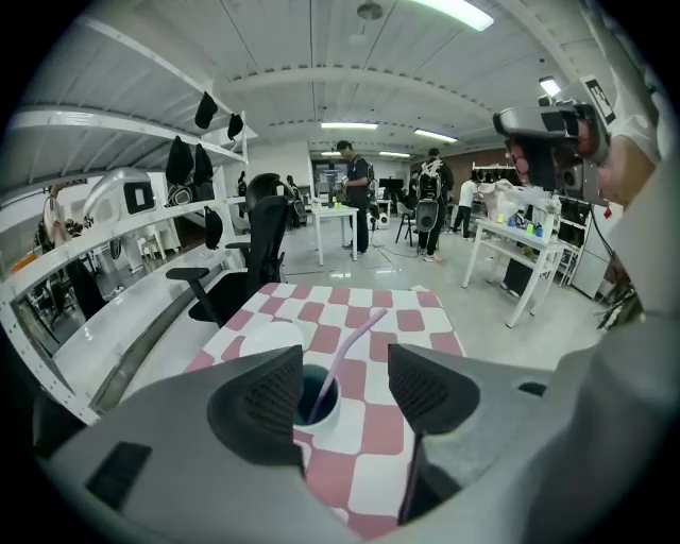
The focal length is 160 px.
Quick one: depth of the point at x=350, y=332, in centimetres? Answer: About 38.1 cm.
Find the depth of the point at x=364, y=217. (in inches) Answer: About 90.2 in.
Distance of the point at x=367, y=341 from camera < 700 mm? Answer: Yes.
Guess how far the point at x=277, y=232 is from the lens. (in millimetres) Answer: About 967 mm.
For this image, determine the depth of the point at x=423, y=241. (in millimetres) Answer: About 2587 mm.
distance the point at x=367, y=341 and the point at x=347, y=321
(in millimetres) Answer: About 83 mm.
